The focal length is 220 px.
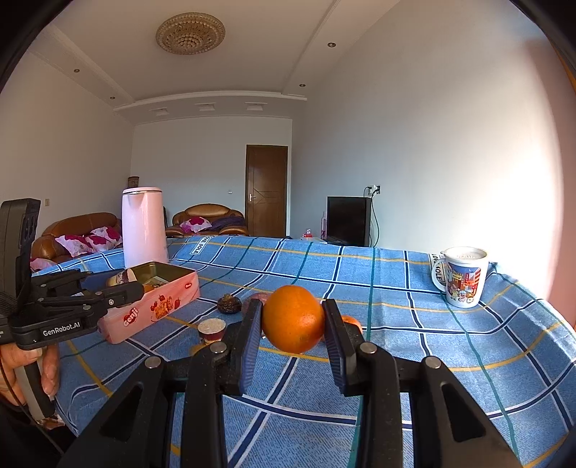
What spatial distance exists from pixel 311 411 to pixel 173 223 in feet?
13.932

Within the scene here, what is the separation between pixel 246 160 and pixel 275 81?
184.2 centimetres

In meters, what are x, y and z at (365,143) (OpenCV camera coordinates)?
(0.697, -0.981, 1.819)

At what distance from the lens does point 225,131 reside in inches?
156.14

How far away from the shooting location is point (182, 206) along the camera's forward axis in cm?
401.0

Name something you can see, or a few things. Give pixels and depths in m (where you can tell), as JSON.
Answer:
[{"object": "orange", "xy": [353, 322]}, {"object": "small cup", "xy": [211, 329], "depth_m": 0.226}, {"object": "small teapot", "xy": [229, 304], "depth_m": 0.314}, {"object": "tin", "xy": [155, 306], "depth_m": 0.270}]

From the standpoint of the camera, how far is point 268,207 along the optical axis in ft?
15.102

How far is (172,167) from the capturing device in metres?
3.800

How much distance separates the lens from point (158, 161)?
3.686 m

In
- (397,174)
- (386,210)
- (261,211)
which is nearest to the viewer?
(397,174)

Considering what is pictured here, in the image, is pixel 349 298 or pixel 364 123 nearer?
pixel 349 298

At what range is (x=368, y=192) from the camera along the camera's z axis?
179.9cm

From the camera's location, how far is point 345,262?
479mm

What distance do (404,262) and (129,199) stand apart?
0.678 metres

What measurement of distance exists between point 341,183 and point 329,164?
0.448 metres

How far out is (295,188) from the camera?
4.244 meters

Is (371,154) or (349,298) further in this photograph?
(371,154)

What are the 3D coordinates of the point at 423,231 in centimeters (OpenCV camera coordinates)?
(86.2, -10.9, 124.4)
